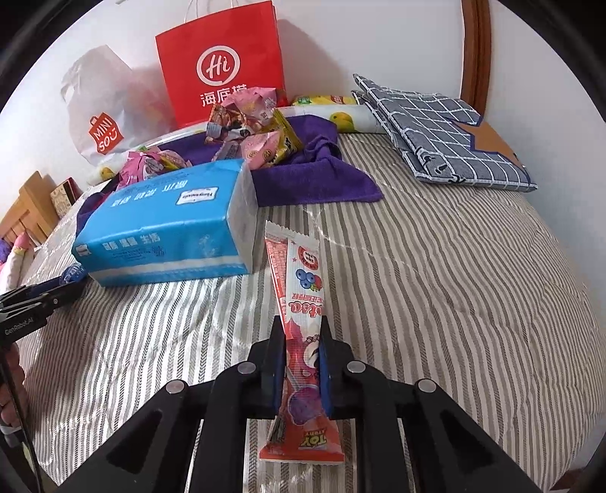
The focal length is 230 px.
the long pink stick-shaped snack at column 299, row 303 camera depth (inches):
4
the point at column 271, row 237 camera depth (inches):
5
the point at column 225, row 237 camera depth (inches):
5
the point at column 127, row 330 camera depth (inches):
5
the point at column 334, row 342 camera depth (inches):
4
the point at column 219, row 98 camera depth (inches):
13
